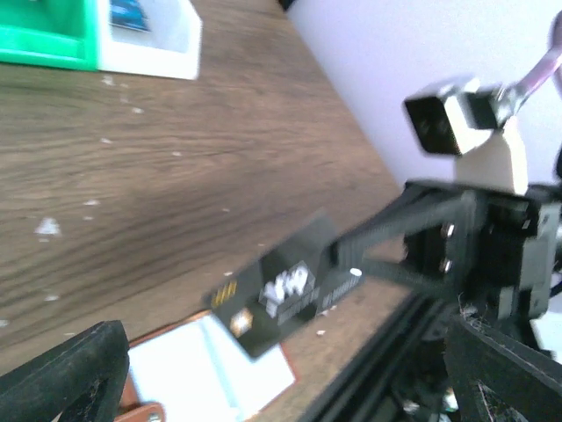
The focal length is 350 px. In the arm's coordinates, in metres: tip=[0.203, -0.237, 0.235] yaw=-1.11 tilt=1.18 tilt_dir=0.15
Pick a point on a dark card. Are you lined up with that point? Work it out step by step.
Dark card: pixel (277, 298)
Going straight down, the gripper lands at: (94, 418)
Gap right in the picture ≈ 0.048 m
Gap up in the picture ≈ 0.050 m
Picture right, in the arm's axes = (cos(yaw), sin(yaw)) = (cos(-1.11), sin(-1.11)) = (0.445, -0.896)
Picture up, in the arm's axes = (-sin(yaw), cos(yaw)) = (0.896, 0.445)
Move = gap right · picture right + gap up · picture up = 0.048 · (0.445, -0.896) + 0.050 · (0.896, 0.445) = (0.066, -0.021) m
Target = tip + move = (0.203, -0.237) + (0.066, -0.021) = (0.269, -0.258) m
Distance to move = √(0.066² + (-0.021)²) = 0.069 m
Lined up (within 0.02 m)? 0.069 ≥ 0.02, so no
